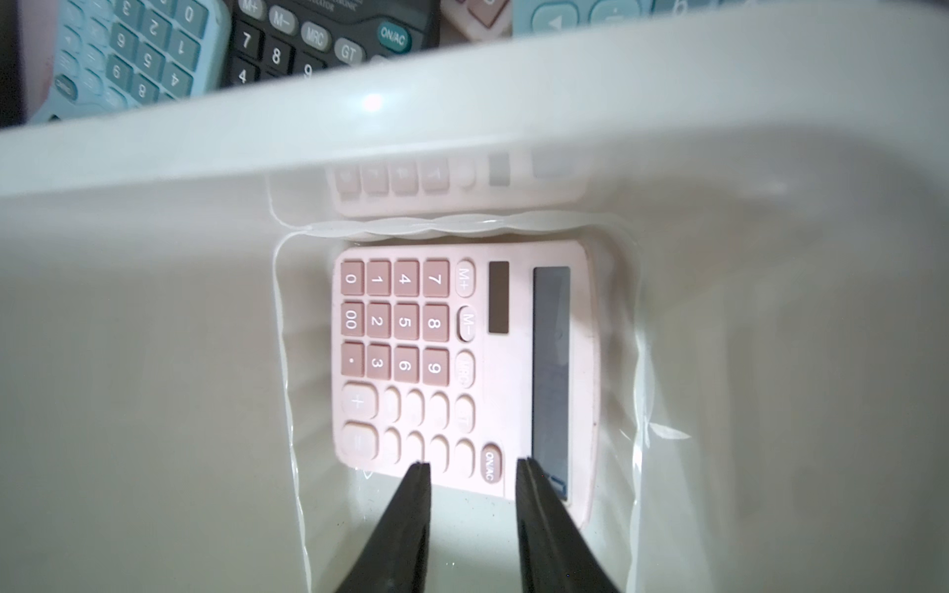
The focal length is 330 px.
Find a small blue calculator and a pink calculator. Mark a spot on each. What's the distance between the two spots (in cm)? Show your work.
Small blue calculator: at (140, 52), depth ≈ 19.1 cm
Pink calculator: at (466, 336), depth ≈ 16.8 cm
Gap in the image plane ≈ 24.1 cm
Depth gap = 19.1 − 16.8 = 2.3 cm
Total distance = √(gap in the image plane² + depth gap²) = √(24.1² + 2.3²) = 24.2 cm
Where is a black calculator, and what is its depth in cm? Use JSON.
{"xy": [301, 38], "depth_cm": 17.7}
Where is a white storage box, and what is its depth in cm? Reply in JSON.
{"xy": [159, 312], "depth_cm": 12.7}
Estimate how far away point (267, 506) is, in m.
0.176
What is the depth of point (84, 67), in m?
0.207
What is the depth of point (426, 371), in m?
0.176
